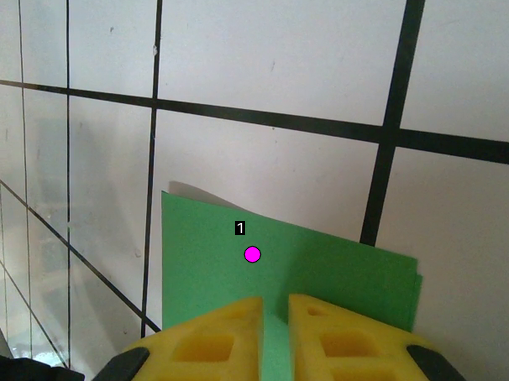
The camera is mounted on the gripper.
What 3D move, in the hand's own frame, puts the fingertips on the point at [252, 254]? Go 0.7 cm to the left, 0.7 cm up and 1.8 cm forward.
